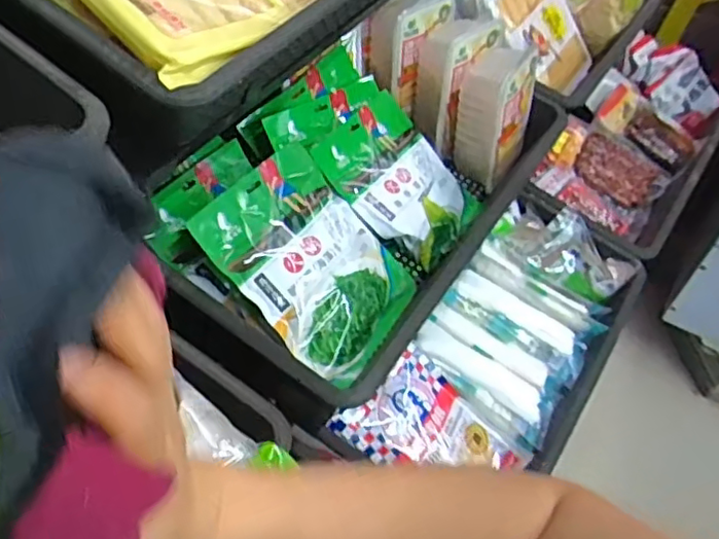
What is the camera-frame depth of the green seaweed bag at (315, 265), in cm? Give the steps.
Edge pixels: (234, 183), (375, 351)
True size parallel to the image plane ≈ 23.9 cm
Size in pixels = sqrt((375 - 234)^2 + (351 - 183)^2) = 219 px
Focal length ≈ 650 px
Distance from the camera = focal length * true size / size in pixels = 650 * 23.9 / 219 = 70.9 cm
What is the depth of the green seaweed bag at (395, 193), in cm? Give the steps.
Edge pixels: (342, 122), (449, 252)
True size parallel to the image plane ≈ 22.1 cm
Size in pixels = sqrt((449 - 342)^2 + (252 - 122)^2) = 168 px
Distance from the camera = focal length * true size / size in pixels = 650 * 22.1 / 168 = 85.5 cm
